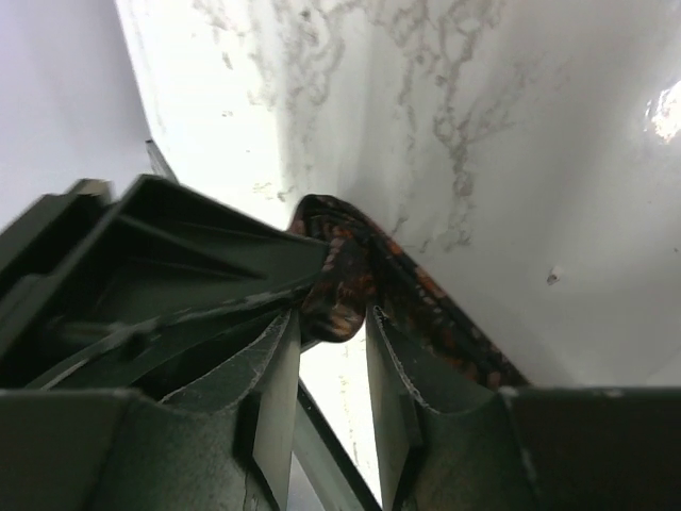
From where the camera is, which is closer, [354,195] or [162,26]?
[354,195]

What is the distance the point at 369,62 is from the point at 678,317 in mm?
105

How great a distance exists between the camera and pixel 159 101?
44.5 cm

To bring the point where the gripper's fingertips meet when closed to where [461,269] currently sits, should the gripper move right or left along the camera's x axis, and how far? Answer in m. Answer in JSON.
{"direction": "right", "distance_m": 0.039}

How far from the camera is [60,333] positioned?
10.1cm

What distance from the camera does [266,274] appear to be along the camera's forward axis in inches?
5.45

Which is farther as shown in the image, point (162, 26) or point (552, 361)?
point (162, 26)

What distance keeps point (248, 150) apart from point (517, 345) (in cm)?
19.5

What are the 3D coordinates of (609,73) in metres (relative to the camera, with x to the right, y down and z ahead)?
(0.049, -0.033, 0.075)

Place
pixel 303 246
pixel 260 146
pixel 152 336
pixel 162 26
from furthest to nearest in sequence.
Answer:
pixel 162 26 → pixel 260 146 → pixel 303 246 → pixel 152 336

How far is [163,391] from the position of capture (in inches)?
4.72

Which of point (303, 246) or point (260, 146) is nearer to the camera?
point (303, 246)

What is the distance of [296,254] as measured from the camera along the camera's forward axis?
0.489 ft

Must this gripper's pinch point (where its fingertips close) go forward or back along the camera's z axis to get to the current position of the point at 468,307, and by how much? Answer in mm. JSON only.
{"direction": "back", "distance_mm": 19}

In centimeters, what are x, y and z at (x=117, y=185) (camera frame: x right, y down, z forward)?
(-35.4, -11.3, 66.2)

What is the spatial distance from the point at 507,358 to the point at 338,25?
0.388ft

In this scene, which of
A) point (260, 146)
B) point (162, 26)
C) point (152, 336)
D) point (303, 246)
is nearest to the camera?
point (152, 336)

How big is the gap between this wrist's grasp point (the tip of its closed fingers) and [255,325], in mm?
29

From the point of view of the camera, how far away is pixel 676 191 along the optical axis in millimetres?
72

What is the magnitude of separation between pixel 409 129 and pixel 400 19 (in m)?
0.03

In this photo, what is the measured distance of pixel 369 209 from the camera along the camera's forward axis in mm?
159

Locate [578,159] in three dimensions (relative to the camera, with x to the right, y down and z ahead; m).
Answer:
(0.049, -0.020, 0.084)

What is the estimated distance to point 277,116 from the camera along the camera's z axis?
0.20 m

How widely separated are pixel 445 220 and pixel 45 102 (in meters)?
0.61

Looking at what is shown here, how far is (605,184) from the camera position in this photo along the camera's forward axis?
0.268ft

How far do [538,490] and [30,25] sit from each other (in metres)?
0.65

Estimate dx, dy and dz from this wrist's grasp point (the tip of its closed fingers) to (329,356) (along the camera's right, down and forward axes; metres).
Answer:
(-0.004, 0.041, 0.108)
